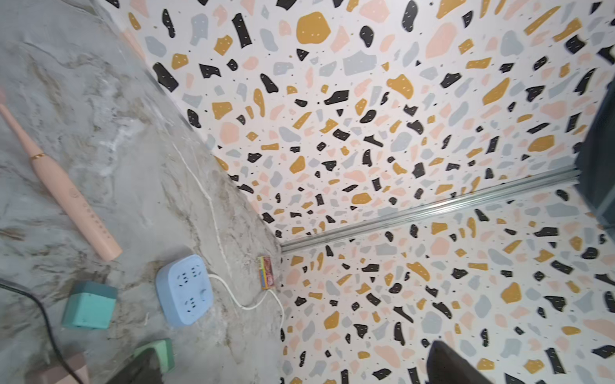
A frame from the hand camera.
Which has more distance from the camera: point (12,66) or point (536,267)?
point (536,267)
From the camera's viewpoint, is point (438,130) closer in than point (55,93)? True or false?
false
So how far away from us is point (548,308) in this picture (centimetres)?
71.1
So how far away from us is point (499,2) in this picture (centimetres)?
55.2
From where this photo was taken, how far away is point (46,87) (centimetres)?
32.1
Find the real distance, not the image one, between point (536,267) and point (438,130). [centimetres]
45.9
